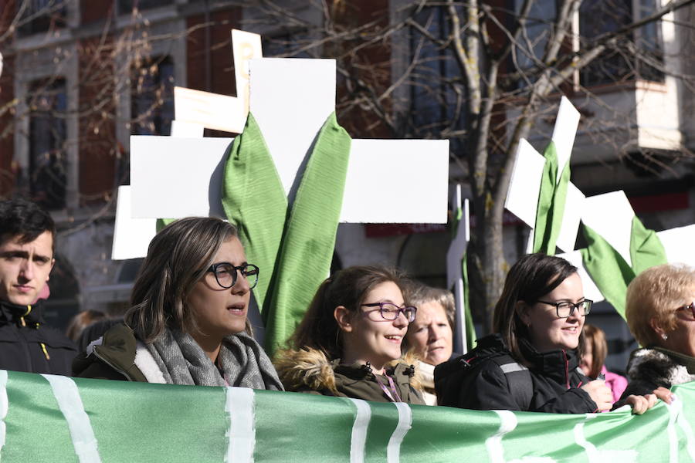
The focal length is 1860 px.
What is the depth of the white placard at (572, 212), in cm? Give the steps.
Endpoints: (577, 188), (563, 252)
Actual size ≈ 33.5 cm
Size in the image = √((577 − 563)² + (252 − 188)²) = 66 px
Distance = focal length × actual size / size in the image = 1860 × 33.5 / 66 = 944.1 cm
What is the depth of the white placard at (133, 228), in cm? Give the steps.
Endpoints: (129, 185), (122, 260)
Actual size ≈ 33.4 cm
Size in the image = √((129 − 122)² + (260 − 185)²) = 75 px
Distance = focal length × actual size / size in the image = 1860 × 33.4 / 75 = 828.3 cm
